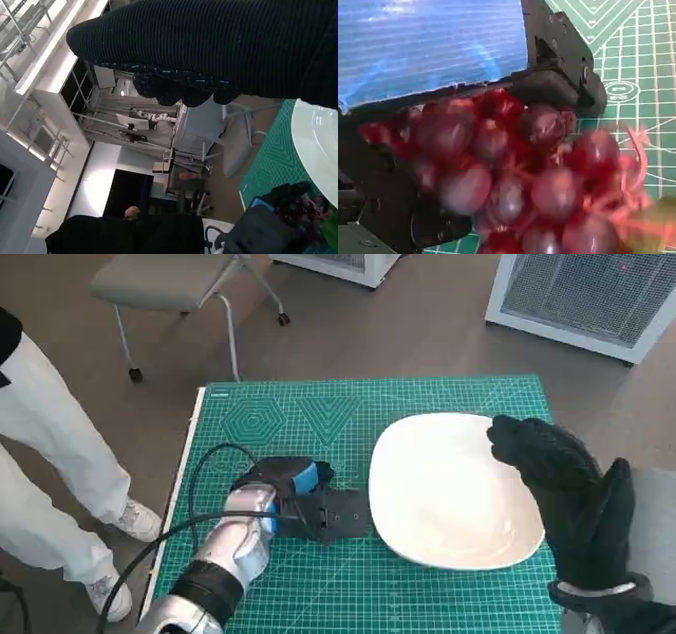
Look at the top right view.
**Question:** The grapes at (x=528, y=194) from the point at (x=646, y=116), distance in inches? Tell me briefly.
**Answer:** The 3D distance between the grapes at (x=528, y=194) and the point at (x=646, y=116) comes to 3.6 inches.

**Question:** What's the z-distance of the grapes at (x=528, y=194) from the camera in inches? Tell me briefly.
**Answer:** From the viewpoint of this photo, the grapes at (x=528, y=194) is 4.3 inches away.

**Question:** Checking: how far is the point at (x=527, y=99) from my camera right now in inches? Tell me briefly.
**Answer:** In this image, the depth of the point at (x=527, y=99) is roughly 5.0 inches.

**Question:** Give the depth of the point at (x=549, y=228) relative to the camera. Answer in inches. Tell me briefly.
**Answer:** Looking through the camera, the point at (x=549, y=228) is about 4.1 inches away.

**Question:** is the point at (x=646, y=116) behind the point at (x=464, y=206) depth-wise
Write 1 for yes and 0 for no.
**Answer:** 1

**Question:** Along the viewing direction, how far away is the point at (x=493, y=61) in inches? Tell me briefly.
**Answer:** The point at (x=493, y=61) has a depth from the camera of 2.7 inches.

